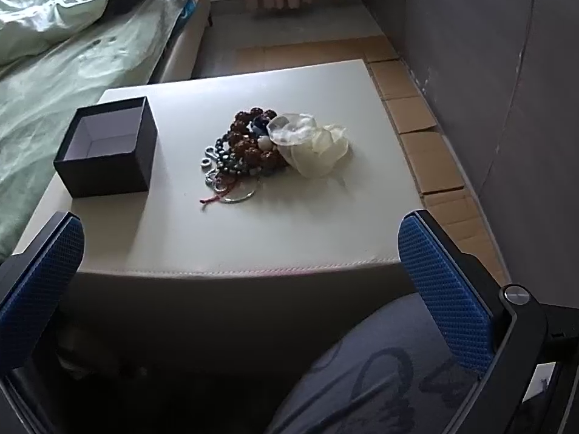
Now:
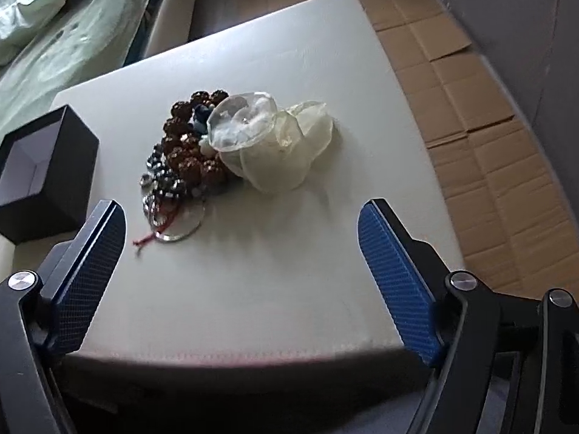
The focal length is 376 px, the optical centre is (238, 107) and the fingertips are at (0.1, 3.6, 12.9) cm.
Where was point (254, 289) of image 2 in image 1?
[298, 230]
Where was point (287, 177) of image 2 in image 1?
[318, 169]
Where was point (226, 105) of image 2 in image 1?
[277, 120]
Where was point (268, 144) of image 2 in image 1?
[308, 147]
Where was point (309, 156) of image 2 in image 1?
[333, 159]
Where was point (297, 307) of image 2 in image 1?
[328, 241]
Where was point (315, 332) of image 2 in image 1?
[341, 255]
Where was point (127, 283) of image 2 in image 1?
[196, 227]
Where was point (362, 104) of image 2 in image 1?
[367, 137]
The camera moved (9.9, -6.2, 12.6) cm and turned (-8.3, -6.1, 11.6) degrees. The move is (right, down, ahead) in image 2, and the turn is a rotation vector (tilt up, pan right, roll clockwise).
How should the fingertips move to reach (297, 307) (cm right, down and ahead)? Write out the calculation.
In image 1: (328, 241)
Lens distortion: too large to triangulate
Estimated depth ≈ 19.0 cm
Right of the camera ≈ 3.3 cm
Down from the camera ≈ 11.4 cm
From the fingertips = (right, down, depth) − fingertips = (3.3, 11.4, 19.0) − (0.1, 3.6, 12.9) = (3.2, 7.8, 6.1) cm
Between the fingers? no
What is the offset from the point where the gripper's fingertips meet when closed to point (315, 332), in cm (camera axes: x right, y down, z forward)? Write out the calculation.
In image 1: (341, 255)
Lens distortion: too large to triangulate
Estimated depth ≈ 17.3 cm
Right of the camera ≈ 4.1 cm
Down from the camera ≈ 12.2 cm
From the fingertips = (right, down, depth) − fingertips = (4.1, 12.2, 17.3) − (0.1, 3.6, 12.9) = (4.0, 8.6, 4.4) cm
Between the fingers? no
